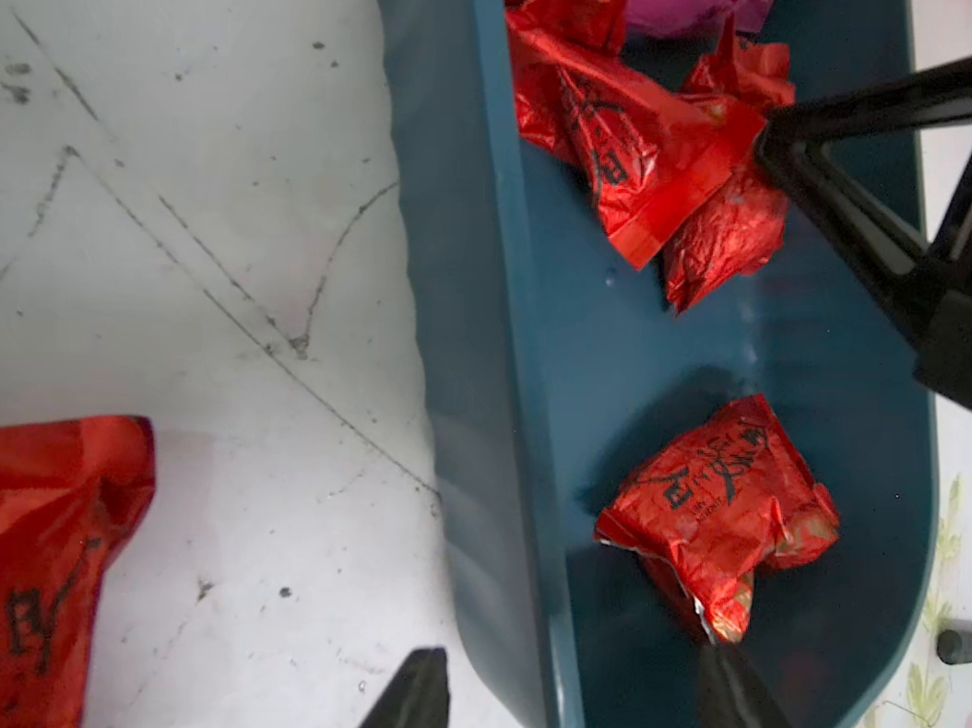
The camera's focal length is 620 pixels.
### How much lateral travel brings the tool tip in line with the red tea bag @ (724, 508)? Use centimeters. Use a full sentence.
The side offset from the fingertips to the red tea bag @ (724, 508) works out to 4.7 cm right.

### Along the approach vector, what's the offset from the TCP to the red tea bag @ (724, 508)? Use centimeters. Use a full sentence.
Looking down the gripper's axis, the fingertips are behind the red tea bag @ (724, 508) by 8.7 cm.

### how far do the fingers have to go forward to get to the dark teal rounded plastic tub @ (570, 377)
Use centimeters. Use a full sentence.
The remaining forward travel before the fingers are even with the dark teal rounded plastic tub is 10.2 cm.

